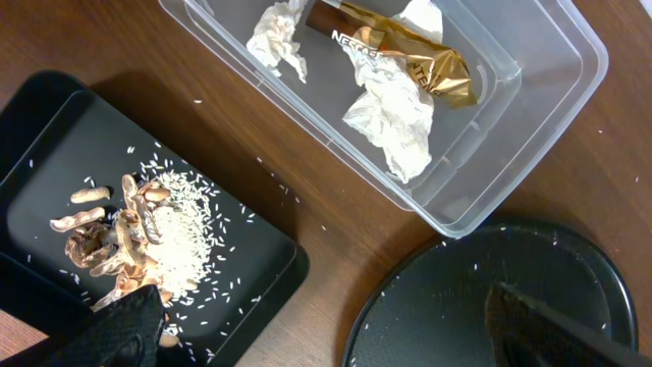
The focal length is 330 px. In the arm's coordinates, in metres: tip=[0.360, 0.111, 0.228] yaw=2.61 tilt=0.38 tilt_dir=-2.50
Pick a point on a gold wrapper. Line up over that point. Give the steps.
Gold wrapper: pixel (363, 31)
Where the gripper would land: (289, 192)
Offset right in the picture ≈ 0.061 m
Offset up in the picture ≈ 0.144 m
Picture right, in the arm's axes = (cos(yaw), sin(yaw)) = (cos(2.61), sin(2.61)) = (-0.862, 0.507)
Picture up, in the arm's axes = (-sin(yaw), cos(yaw)) = (-0.507, -0.862)
Move = offset right × picture right + offset up × picture up = 0.061 × (-0.862, 0.507) + 0.144 × (-0.507, -0.862) = (-0.126, -0.093) m
Goal = tip + move = (0.360, 0.111) + (-0.126, -0.093) = (0.234, 0.018) m
Distance to move = √((-0.126)² + (-0.093)²) = 0.157 m
Lined up before the move (within 0.02 m)? 0.157 ≥ 0.02, so no
